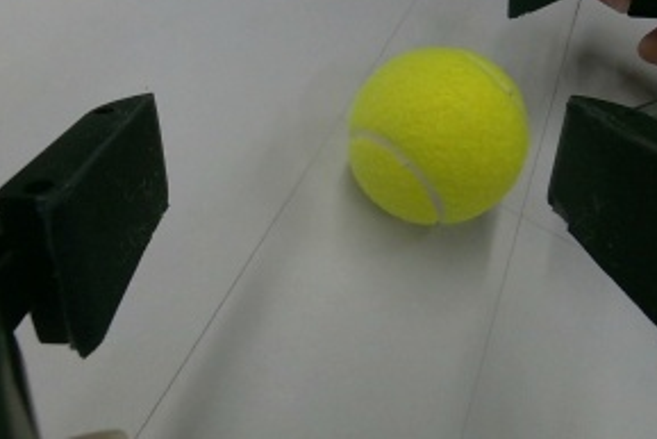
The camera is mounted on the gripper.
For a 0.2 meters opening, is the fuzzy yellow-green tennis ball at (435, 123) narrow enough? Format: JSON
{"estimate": true}
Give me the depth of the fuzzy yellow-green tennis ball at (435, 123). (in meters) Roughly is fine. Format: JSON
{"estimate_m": 0.16}
